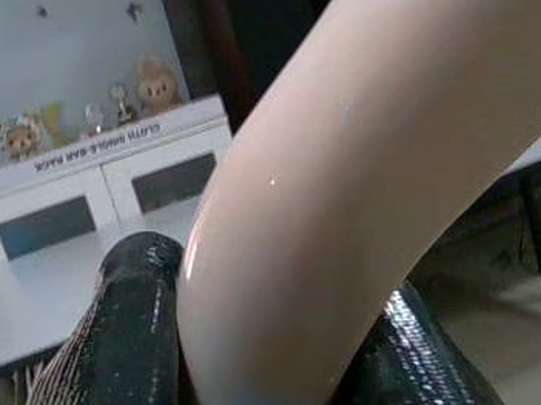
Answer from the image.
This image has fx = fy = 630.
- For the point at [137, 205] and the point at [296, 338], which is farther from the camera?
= point at [137, 205]
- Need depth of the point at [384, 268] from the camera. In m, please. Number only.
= 0.062
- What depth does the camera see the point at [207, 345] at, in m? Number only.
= 0.063
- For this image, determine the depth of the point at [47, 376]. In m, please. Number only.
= 0.059
